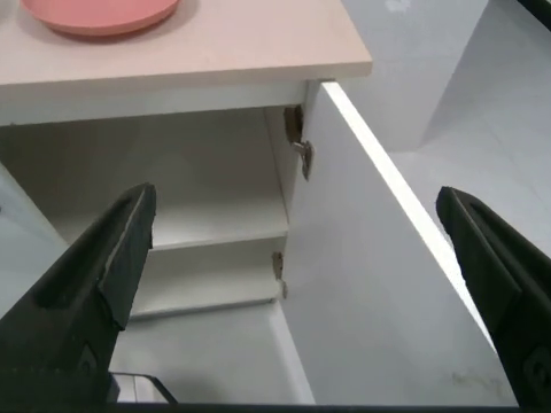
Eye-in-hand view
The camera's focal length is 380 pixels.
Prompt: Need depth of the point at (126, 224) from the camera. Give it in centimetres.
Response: 10.2 cm

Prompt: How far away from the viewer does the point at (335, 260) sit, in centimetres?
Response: 49.2 cm

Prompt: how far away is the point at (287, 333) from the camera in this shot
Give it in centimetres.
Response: 96.3 cm

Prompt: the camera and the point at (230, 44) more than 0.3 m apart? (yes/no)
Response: yes

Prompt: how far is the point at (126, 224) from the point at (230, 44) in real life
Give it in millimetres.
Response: 343 mm

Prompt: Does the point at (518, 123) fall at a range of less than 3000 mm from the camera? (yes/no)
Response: yes

